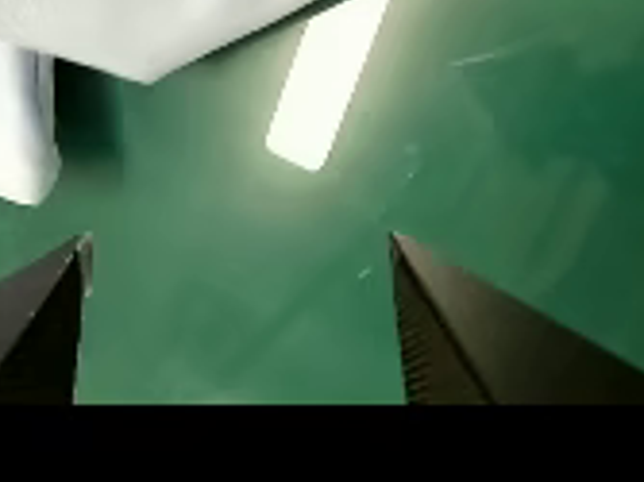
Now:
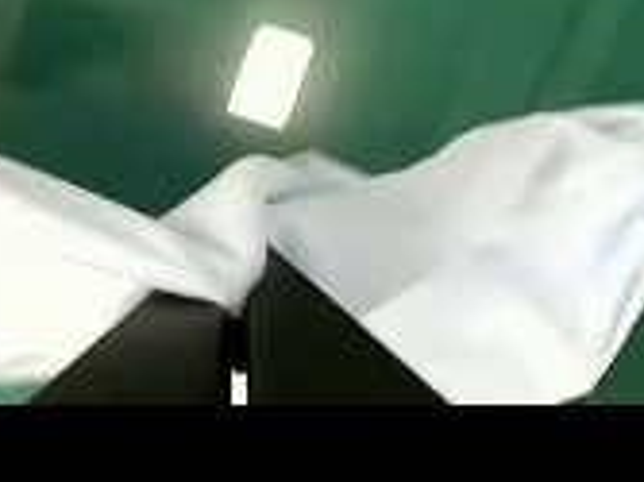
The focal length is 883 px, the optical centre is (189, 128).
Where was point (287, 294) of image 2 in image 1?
on the gripper
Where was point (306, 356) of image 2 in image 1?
on the gripper
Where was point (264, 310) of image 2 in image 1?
on the gripper
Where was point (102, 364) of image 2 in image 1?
on the gripper
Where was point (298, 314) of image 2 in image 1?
on the gripper
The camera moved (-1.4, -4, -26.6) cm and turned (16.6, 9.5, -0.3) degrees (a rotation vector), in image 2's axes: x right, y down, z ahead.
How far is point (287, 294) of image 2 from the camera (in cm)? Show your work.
Match in image 1: it moves with the camera, so can't triangulate
Depth ≈ 13.9 cm
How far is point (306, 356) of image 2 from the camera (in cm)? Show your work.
Match in image 1: it moves with the camera, so can't triangulate
Depth ≈ 11.8 cm
